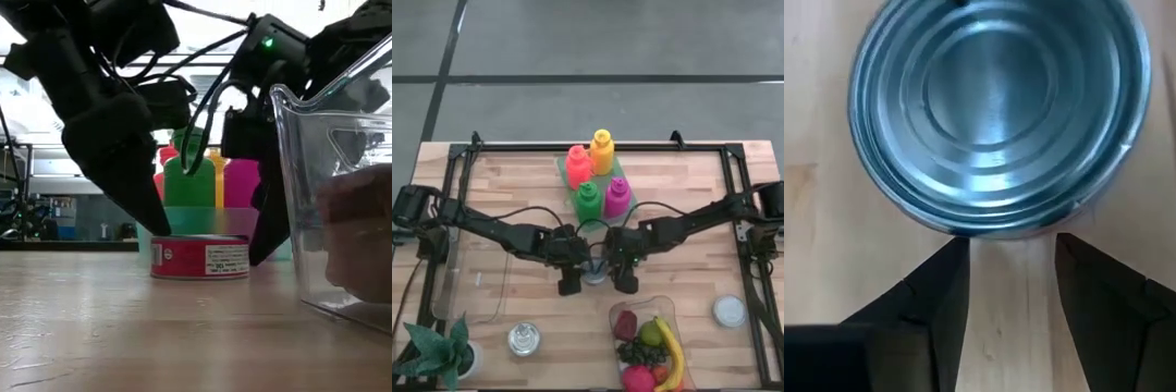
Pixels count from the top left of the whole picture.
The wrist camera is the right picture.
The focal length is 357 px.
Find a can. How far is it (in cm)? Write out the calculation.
Pixel: (1000, 114)
Edges: (848, 119), (1142, 119)
Apparent size = 1142 - 848 = 294 px
Real size ~ 7.9 cm
Distance from the camera = focal length * real size / apparent size = 357 * 7.9 / 294 = 9.6 cm
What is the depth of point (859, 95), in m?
0.100
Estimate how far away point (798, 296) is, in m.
0.133
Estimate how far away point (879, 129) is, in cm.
9.9
